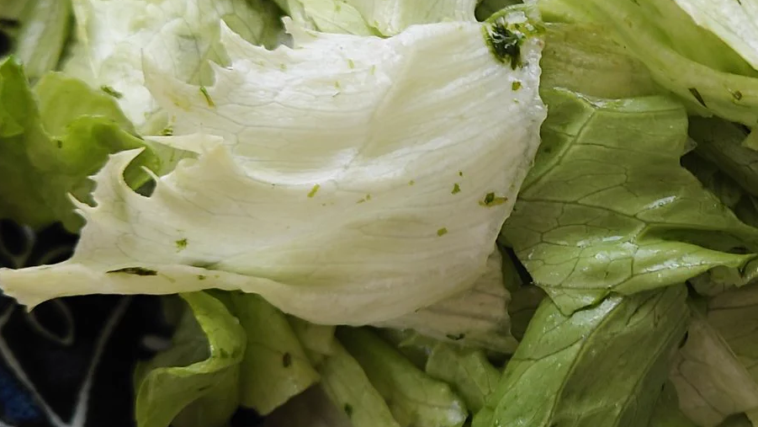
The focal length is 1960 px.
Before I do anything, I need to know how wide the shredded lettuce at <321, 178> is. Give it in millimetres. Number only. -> 38
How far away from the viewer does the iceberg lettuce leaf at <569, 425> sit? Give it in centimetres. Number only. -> 26.9
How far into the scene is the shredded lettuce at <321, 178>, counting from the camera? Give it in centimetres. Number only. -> 26.5
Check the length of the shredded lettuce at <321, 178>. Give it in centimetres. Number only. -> 7.7
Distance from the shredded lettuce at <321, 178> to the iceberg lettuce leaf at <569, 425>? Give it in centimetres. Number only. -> 4.8
